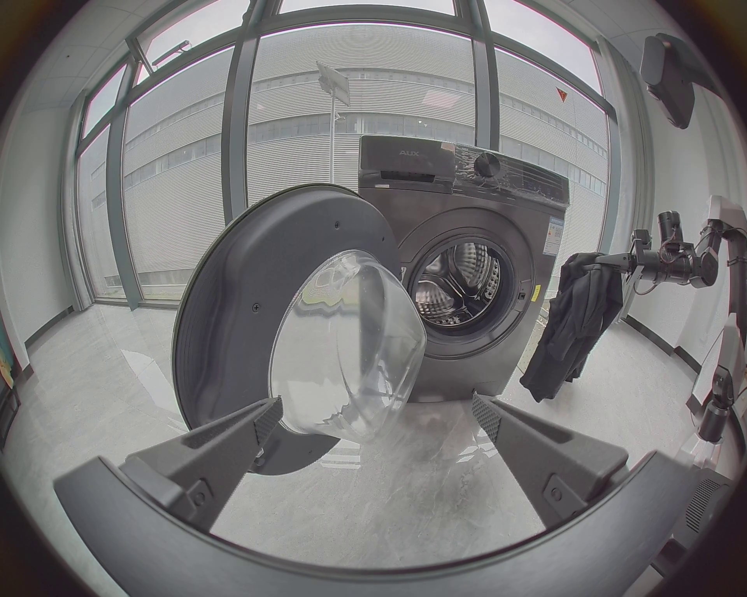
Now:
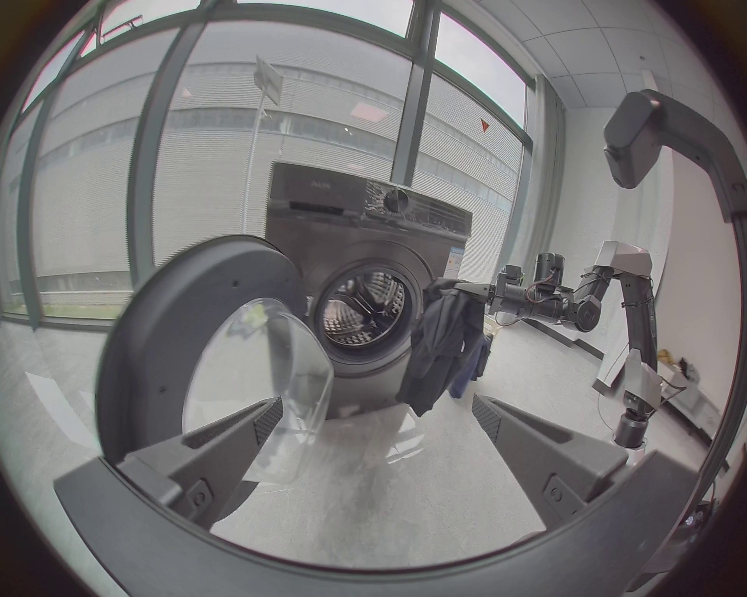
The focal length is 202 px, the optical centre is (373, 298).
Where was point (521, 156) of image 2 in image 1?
[607, 127]
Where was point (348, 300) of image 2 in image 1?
[439, 281]
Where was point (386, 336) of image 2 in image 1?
[479, 317]
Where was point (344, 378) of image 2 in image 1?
[433, 358]
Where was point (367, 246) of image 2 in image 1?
[461, 214]
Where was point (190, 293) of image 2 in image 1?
[294, 218]
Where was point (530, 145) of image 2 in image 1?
[613, 114]
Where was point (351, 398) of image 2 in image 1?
[435, 385]
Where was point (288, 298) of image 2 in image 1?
[383, 258]
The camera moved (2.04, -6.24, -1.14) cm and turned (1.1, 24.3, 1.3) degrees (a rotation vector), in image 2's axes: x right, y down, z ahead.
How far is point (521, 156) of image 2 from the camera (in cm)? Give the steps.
In image 1: (607, 127)
Lens distortion: too large to triangulate
Estimated depth ≈ 155.3 cm
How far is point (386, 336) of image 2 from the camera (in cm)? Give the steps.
In image 1: (479, 317)
Lens distortion: too large to triangulate
Estimated depth ≈ 71.8 cm
